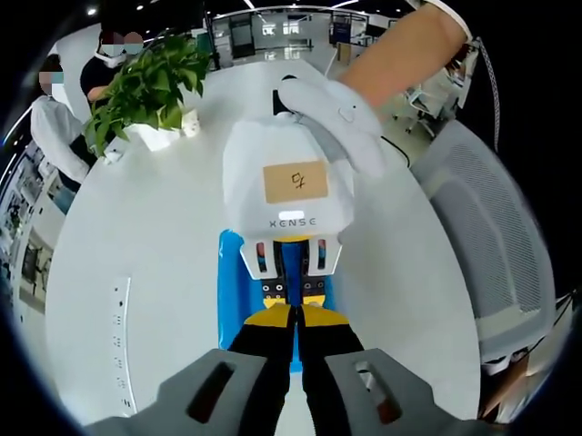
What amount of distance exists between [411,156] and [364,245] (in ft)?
5.568

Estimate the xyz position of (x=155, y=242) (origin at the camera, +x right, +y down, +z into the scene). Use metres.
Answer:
(-0.246, 0.041, 0.274)

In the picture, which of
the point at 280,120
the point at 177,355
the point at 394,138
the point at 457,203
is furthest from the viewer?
the point at 394,138

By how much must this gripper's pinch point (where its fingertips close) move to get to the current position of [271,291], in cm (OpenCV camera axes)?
(-2.5, 0.6, 4.7)

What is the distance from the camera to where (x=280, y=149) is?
0.243 ft

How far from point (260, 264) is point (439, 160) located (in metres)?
0.394

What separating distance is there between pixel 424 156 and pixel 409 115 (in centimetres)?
235.2

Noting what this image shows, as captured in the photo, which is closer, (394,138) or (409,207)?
(409,207)

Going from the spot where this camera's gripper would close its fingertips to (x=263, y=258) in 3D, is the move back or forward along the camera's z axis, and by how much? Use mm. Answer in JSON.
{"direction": "forward", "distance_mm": 41}

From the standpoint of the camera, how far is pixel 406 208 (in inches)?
11.85

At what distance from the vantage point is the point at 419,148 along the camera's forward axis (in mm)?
1588

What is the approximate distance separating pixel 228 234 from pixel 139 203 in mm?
294

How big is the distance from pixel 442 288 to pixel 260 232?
29.4 cm

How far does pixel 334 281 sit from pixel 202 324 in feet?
0.610

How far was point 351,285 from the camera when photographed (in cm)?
23.4

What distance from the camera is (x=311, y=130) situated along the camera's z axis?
0.075 m

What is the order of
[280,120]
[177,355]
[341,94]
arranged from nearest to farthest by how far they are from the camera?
[341,94] < [280,120] < [177,355]

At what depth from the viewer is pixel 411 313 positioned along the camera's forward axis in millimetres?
203

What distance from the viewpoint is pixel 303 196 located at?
0.074 metres

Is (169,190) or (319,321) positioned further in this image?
(169,190)

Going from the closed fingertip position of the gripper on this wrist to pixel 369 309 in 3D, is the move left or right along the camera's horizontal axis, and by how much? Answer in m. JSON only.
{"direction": "right", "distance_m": 0.092}

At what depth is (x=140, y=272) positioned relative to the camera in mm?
239

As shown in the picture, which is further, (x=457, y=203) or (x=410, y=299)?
(x=457, y=203)

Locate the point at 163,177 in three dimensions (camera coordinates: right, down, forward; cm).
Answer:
(-31.1, -9.8, 36.8)

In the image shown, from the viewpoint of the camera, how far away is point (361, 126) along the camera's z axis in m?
0.067

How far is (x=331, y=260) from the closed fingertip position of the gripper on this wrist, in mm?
56

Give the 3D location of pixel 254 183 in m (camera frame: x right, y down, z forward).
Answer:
(-0.016, -0.014, 0.075)
